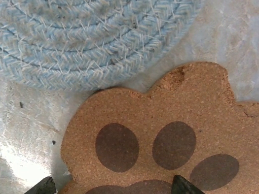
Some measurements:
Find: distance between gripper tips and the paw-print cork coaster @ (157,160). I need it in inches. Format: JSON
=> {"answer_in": 1.0}
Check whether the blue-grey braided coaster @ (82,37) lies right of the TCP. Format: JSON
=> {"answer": false}
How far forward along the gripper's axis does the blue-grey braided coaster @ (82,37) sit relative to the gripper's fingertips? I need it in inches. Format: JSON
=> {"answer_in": 0.3}
